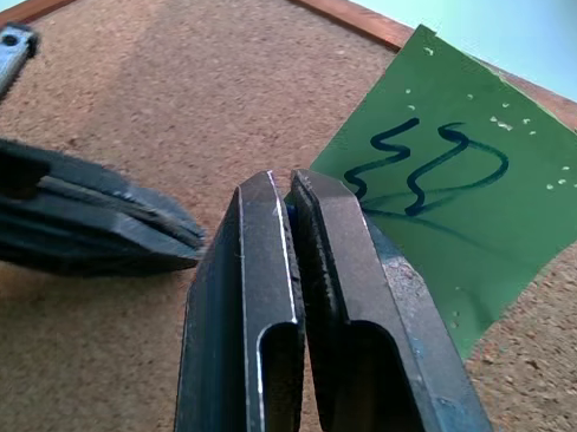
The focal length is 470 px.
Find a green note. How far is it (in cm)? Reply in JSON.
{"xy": [474, 180], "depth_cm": 9.9}
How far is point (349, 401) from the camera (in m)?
0.062
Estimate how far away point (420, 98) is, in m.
0.103
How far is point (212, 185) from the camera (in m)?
0.179
